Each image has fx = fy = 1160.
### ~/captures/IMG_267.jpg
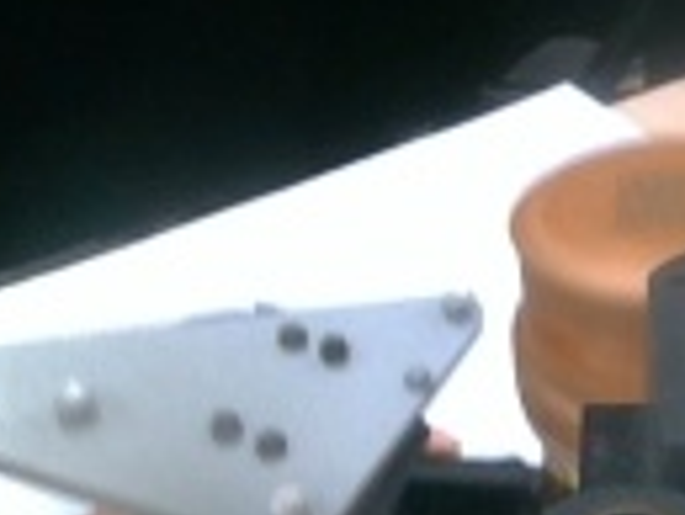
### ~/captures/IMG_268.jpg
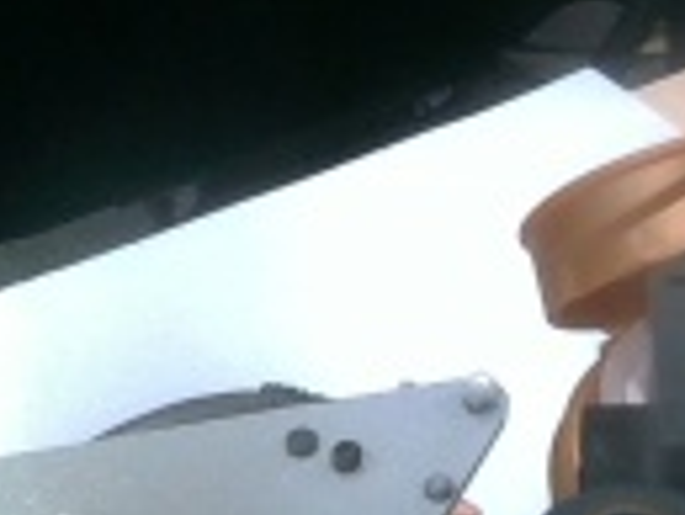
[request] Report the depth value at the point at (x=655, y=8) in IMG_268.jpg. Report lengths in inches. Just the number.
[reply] 49.1
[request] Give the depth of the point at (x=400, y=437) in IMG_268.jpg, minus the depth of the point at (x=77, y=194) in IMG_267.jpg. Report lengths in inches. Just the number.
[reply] -37.4
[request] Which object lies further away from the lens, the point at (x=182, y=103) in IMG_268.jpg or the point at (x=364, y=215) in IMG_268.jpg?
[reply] point at (x=182, y=103) in IMG_268.jpg
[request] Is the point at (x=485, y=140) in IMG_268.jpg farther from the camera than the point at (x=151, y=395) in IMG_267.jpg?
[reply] Yes
